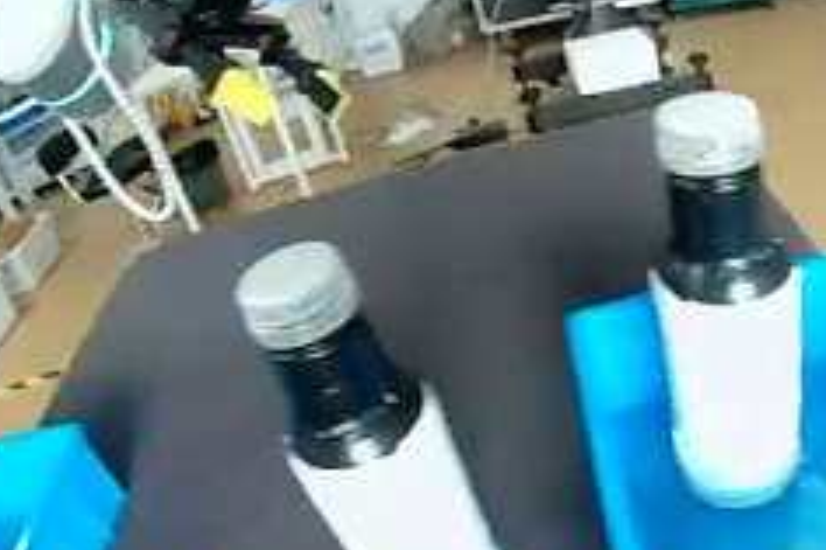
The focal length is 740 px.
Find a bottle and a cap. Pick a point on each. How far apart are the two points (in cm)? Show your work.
Bottle: at (372, 453), depth ≈ 26.7 cm
Cap: at (295, 296), depth ≈ 23.7 cm
Difference across the image ≈ 5.9 cm
Depth difference = 26.7 - 23.7 = 3.0 cm
Straight-line distance = √(difference across the image² + depth difference²) = √(5.9² + 3.0²) = 6.6 cm
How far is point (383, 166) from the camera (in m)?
2.791
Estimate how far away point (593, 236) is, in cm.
60.4
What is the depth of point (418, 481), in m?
0.282
